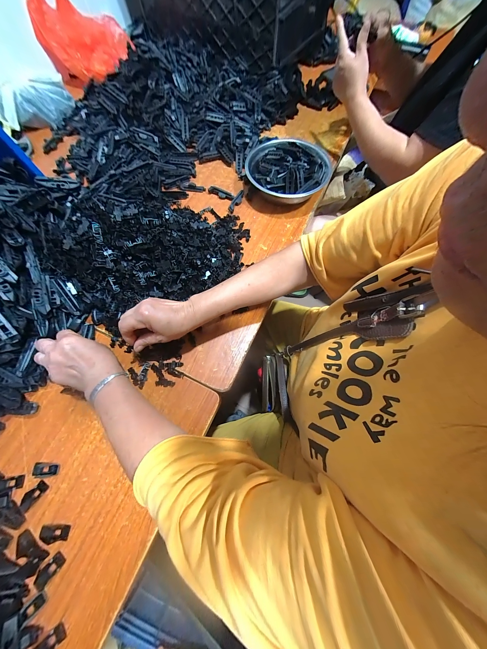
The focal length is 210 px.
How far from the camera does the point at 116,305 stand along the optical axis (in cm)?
40.5

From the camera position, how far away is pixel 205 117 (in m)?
0.608

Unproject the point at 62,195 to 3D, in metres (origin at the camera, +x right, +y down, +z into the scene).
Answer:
(-0.388, -0.278, 0.443)

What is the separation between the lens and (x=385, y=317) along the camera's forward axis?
0.752 ft

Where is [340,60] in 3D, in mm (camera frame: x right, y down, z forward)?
(221, -602, 469)

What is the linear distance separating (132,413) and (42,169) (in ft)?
2.641

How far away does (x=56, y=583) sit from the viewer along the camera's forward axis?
0.293 metres

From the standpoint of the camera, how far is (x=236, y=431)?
1.609ft

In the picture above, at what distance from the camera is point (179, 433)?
10.22 inches

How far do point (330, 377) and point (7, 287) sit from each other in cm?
54.0

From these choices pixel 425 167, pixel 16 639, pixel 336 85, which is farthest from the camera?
pixel 336 85

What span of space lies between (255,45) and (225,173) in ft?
1.661

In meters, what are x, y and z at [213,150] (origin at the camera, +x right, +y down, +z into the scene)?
(-0.087, -0.500, 0.591)

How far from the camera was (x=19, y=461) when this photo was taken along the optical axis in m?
0.347

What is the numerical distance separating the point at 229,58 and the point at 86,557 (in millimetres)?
1393

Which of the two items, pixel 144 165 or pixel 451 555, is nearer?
pixel 451 555

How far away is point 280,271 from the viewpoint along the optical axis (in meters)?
0.336

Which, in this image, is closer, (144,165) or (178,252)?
(178,252)

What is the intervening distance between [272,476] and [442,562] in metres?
0.126

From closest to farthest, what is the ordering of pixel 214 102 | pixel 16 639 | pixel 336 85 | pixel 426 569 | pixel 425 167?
pixel 426 569
pixel 425 167
pixel 16 639
pixel 336 85
pixel 214 102

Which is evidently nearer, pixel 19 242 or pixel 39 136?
pixel 19 242

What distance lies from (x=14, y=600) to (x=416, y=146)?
3.349ft

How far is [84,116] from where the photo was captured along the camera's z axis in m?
0.638
